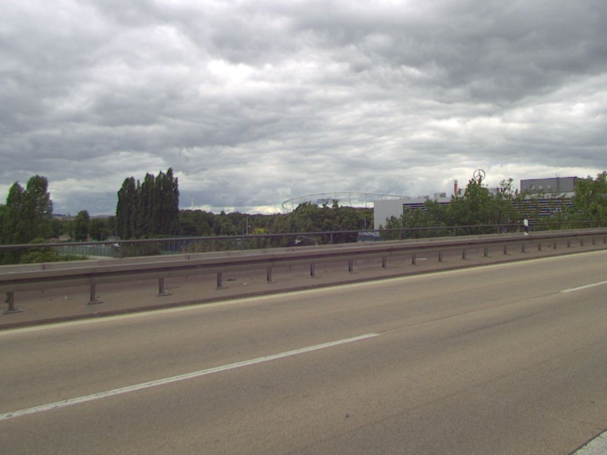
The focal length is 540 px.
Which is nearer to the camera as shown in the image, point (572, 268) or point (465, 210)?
point (572, 268)

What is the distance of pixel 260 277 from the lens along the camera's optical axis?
12.6 meters

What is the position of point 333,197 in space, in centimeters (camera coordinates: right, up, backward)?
(321, 306, -5688)

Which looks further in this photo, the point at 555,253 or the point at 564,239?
the point at 564,239

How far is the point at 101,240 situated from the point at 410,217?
2911cm

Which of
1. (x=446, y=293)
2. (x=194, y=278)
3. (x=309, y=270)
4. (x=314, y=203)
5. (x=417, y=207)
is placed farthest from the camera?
(x=314, y=203)

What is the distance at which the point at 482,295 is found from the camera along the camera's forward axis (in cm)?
1017

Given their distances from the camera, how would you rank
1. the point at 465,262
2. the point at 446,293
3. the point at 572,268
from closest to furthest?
the point at 446,293 < the point at 572,268 < the point at 465,262

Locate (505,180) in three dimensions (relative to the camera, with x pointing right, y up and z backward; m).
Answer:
(13.93, 3.15, -37.22)

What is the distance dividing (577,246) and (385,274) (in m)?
12.4

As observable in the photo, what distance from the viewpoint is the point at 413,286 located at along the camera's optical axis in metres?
11.5

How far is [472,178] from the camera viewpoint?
38.1 m

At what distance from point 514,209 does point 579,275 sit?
23.3 m

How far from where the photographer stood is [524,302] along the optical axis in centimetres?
936

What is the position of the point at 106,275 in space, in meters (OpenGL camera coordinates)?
(-3.46, -0.81, -9.37)

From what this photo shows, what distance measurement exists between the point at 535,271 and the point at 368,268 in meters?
4.30

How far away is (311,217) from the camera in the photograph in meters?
55.1

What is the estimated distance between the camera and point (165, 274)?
10085 millimetres

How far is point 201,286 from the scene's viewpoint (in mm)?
11305

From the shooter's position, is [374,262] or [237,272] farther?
[374,262]

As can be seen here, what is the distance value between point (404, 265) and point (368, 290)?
421cm

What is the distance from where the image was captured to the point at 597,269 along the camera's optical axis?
14.3m

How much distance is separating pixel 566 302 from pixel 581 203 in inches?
1079
